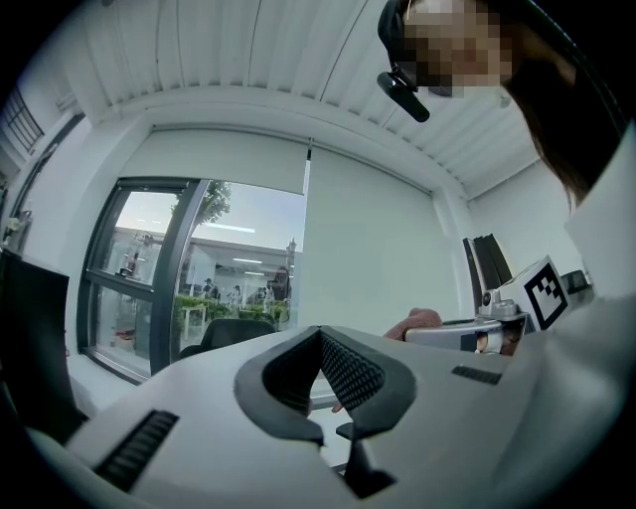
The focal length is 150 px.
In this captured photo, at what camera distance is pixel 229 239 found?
90.7 centimetres

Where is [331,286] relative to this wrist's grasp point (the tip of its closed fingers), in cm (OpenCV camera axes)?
(7.9, 16.0, 82.9)

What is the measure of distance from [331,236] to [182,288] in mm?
1061

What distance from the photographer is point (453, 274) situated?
140.8cm

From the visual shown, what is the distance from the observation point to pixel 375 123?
128.1cm

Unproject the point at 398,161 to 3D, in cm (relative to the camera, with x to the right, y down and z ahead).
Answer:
(91.8, -104.3, 141.6)

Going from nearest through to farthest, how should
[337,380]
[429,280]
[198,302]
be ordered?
[337,380] < [198,302] < [429,280]

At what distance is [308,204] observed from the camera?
106.6cm

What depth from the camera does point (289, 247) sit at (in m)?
0.997

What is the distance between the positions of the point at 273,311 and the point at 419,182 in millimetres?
2223

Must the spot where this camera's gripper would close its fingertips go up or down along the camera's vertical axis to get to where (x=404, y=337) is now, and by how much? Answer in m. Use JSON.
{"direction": "down", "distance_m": 0.040}

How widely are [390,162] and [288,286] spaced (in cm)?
168.7

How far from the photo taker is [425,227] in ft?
4.751

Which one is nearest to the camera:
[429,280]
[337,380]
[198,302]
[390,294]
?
[337,380]

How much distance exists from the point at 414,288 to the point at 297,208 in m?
1.187

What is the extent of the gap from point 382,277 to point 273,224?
88.6cm

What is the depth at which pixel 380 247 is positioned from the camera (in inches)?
45.29

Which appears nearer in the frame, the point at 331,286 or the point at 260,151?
the point at 331,286

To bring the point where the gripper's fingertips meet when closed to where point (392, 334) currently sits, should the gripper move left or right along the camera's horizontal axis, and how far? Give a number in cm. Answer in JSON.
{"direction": "right", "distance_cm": 8.0}

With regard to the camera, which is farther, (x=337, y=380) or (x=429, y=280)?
(x=429, y=280)

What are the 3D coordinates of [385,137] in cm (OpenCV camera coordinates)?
(73.2, -126.4, 130.9)

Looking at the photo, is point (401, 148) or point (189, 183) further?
point (401, 148)

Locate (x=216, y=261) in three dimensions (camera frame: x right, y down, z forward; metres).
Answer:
(-0.653, 0.054, 0.855)

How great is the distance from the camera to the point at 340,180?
1.233m

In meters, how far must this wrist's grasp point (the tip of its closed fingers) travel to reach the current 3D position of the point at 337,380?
0.042

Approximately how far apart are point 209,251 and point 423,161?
2.443m

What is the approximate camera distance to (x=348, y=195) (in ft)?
3.965
